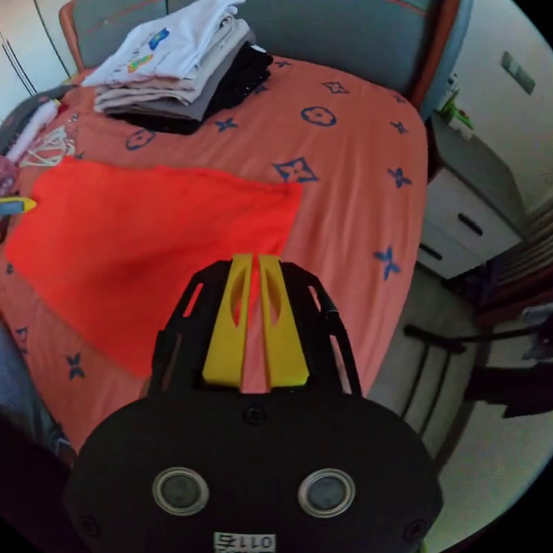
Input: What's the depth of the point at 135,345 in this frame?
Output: 8.5 in.
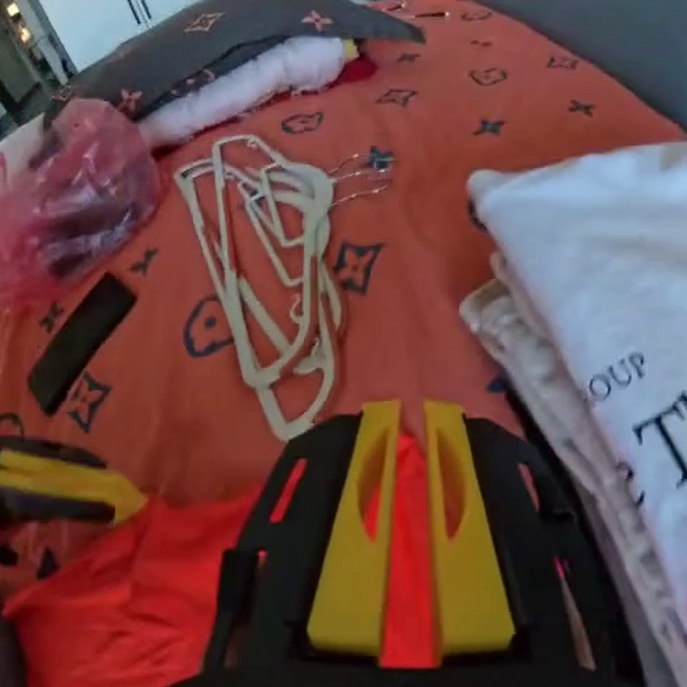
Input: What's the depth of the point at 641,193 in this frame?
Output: 7.1 in.
